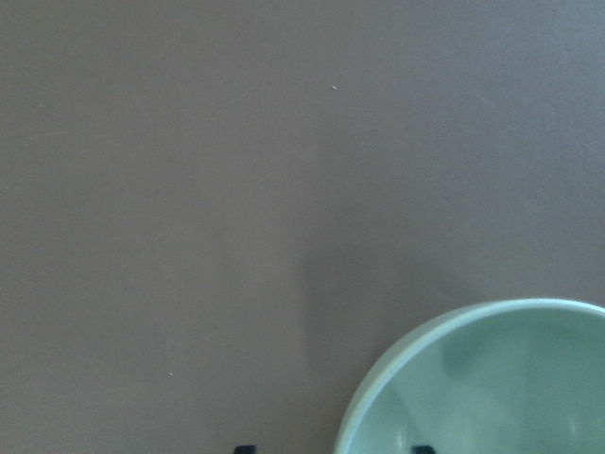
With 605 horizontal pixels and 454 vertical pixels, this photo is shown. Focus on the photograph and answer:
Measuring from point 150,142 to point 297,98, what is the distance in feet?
0.215

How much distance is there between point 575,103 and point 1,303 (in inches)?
10.40

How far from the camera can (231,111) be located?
18.9cm

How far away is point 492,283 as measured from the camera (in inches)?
7.67

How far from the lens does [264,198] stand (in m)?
0.190

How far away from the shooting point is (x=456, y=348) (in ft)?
0.601

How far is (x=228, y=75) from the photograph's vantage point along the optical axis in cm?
18.9

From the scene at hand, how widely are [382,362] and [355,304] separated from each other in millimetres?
27

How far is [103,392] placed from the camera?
0.187 meters

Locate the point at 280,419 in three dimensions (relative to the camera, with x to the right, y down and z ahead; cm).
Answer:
(-1.0, 8.2, 19.0)

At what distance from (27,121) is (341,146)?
0.133 metres

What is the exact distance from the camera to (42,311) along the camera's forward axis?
7.29 inches

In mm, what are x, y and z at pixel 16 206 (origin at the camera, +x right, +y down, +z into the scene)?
(-121, -10, 185)

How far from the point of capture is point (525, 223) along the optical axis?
0.641 ft

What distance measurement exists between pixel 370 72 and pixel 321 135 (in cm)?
3.5

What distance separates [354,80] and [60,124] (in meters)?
0.127

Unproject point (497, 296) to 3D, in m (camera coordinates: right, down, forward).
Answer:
(0.086, 0.030, 0.195)

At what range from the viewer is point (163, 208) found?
0.188 meters
